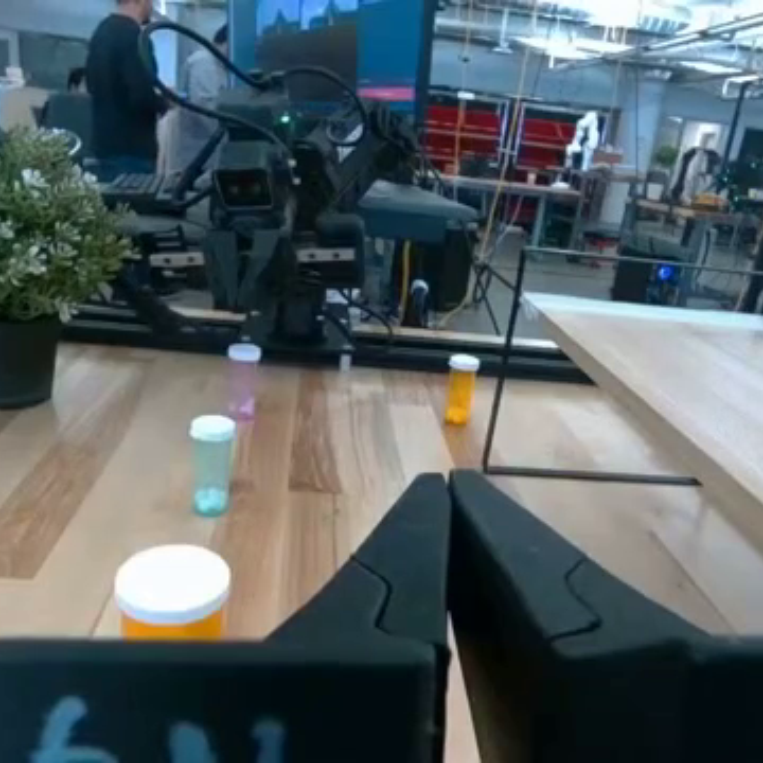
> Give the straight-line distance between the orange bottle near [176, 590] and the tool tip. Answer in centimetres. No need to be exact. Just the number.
19
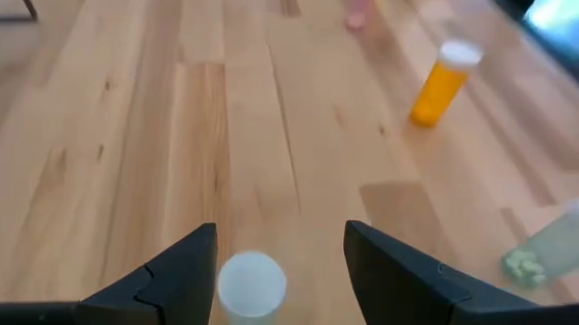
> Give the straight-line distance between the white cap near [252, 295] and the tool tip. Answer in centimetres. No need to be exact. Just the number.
3
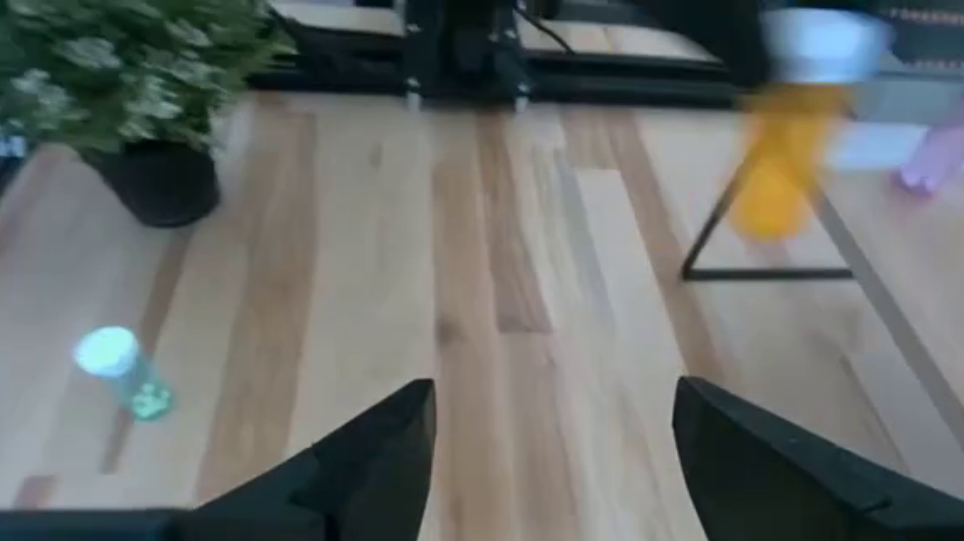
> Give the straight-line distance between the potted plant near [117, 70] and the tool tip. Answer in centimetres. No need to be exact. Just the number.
31
